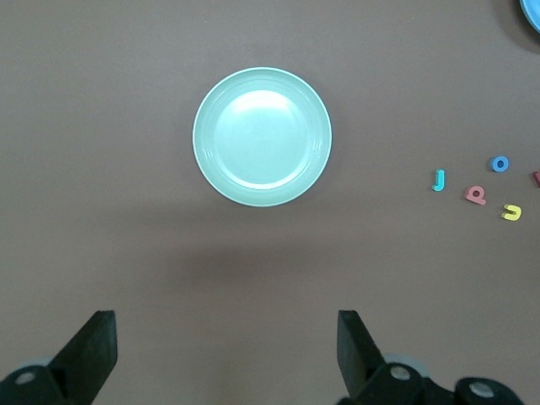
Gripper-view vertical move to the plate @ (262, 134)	up
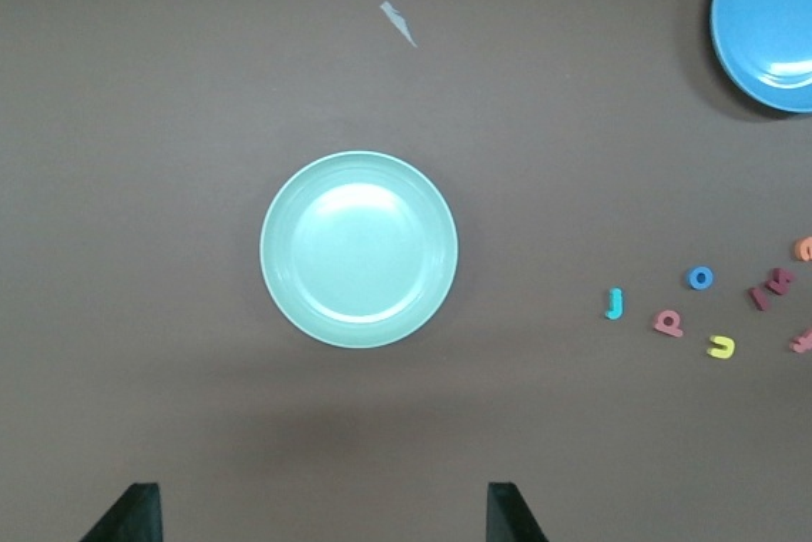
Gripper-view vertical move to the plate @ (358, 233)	up
